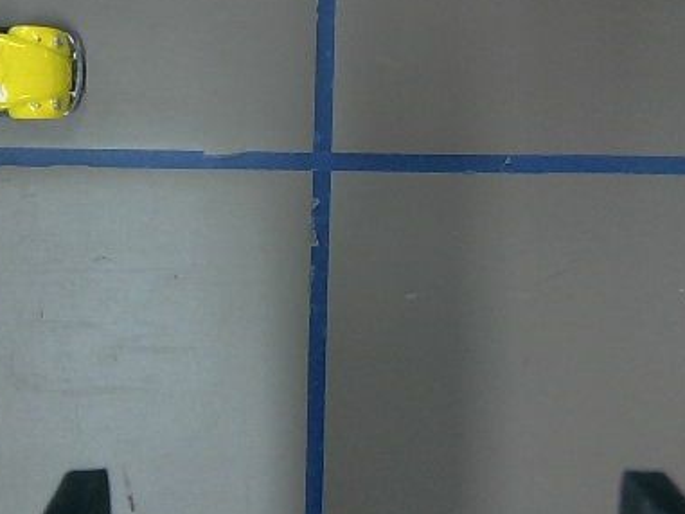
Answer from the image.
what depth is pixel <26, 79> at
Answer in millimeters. 405
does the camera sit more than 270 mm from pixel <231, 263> yes
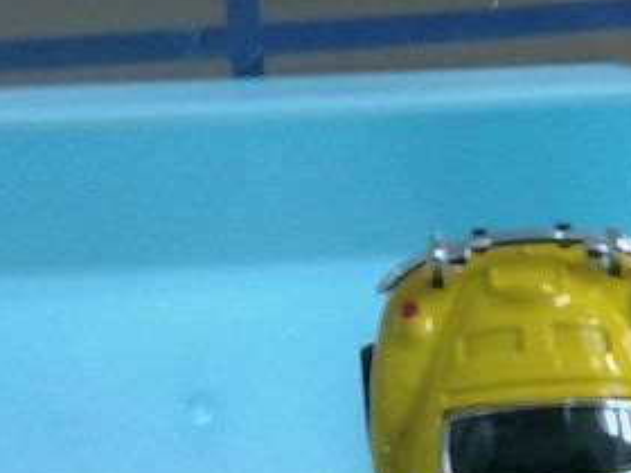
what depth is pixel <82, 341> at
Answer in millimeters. 359
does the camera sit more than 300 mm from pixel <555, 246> no
